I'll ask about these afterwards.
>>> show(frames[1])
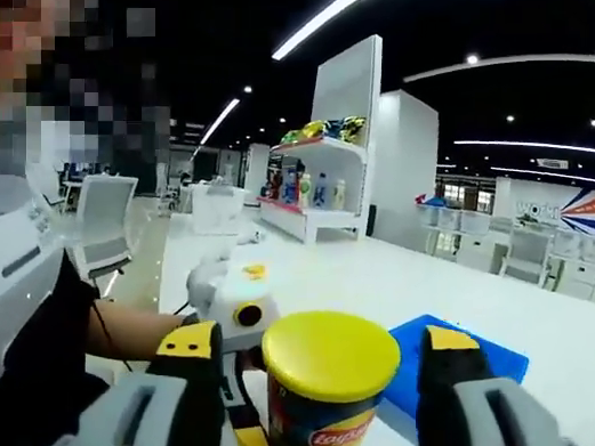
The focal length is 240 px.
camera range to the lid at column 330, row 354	9.7 cm.
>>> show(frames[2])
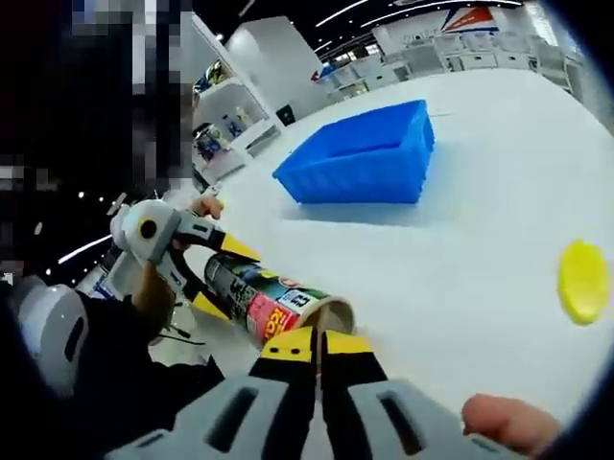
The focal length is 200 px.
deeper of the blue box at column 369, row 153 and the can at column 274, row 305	The blue box.
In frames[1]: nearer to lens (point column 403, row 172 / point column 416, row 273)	Point column 416, row 273.
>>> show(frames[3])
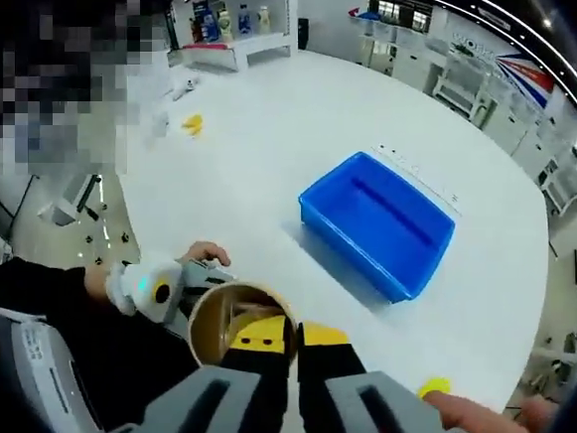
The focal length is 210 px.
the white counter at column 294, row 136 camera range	51.0 cm.
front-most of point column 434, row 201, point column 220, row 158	Point column 434, row 201.
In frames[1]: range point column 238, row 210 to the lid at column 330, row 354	112.4 cm.
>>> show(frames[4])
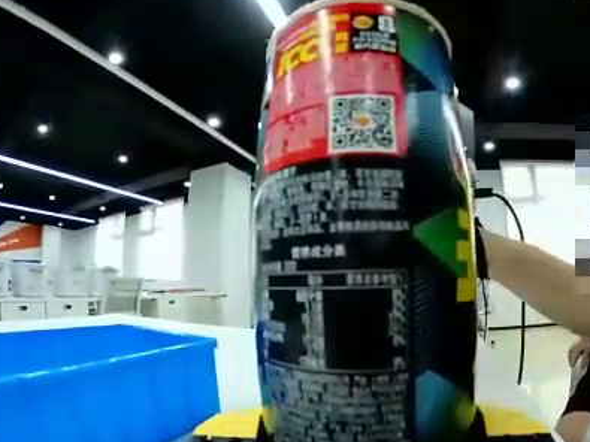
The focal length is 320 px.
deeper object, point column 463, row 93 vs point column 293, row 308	Point column 463, row 93.
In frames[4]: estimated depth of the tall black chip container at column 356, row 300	6.4 cm.
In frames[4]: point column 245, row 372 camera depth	39.9 cm.
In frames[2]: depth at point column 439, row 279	14.2 cm.
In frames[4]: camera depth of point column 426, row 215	6.5 cm.
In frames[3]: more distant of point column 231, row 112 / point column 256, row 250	Point column 231, row 112.
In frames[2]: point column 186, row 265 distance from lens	21.5 cm.
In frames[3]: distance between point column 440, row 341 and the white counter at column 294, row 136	55.6 cm.
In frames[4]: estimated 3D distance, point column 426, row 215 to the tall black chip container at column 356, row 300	2.4 cm.
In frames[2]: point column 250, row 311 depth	14.1 cm.
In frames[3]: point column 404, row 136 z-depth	50.8 cm.
